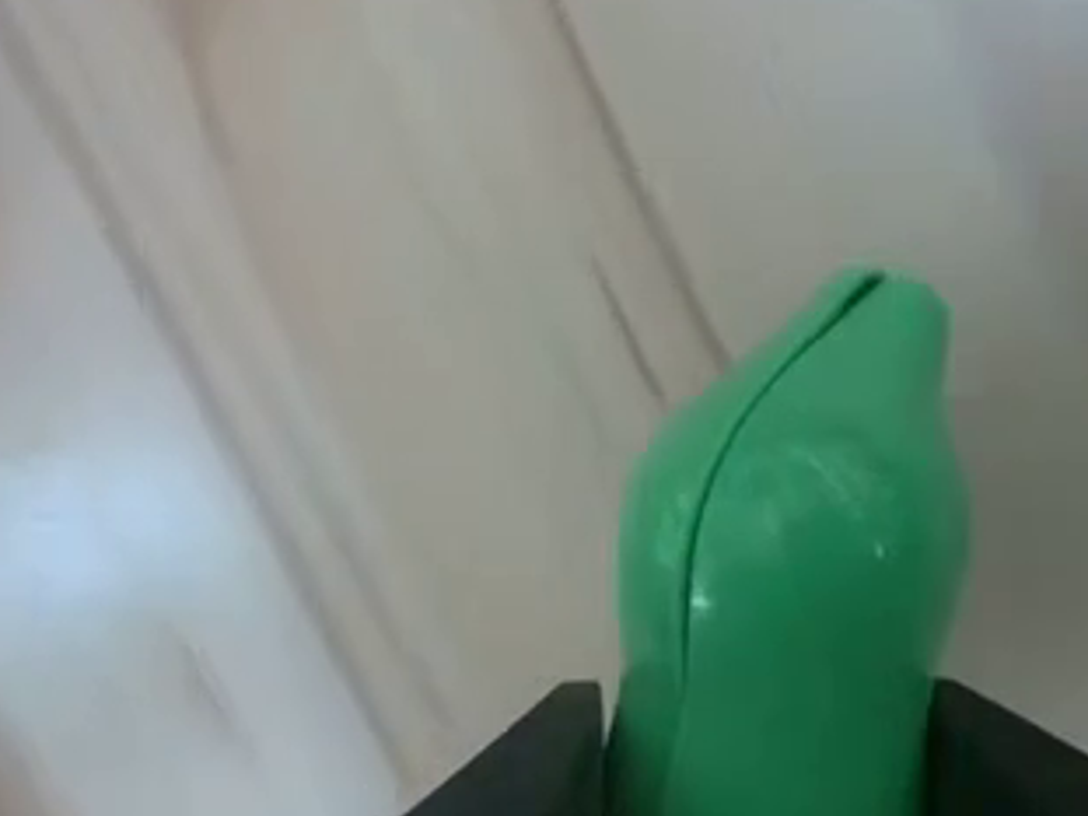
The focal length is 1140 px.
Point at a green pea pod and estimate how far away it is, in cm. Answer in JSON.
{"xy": [792, 551], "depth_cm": 8.8}
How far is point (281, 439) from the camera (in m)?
0.159
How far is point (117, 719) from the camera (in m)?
0.188
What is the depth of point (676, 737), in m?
0.092
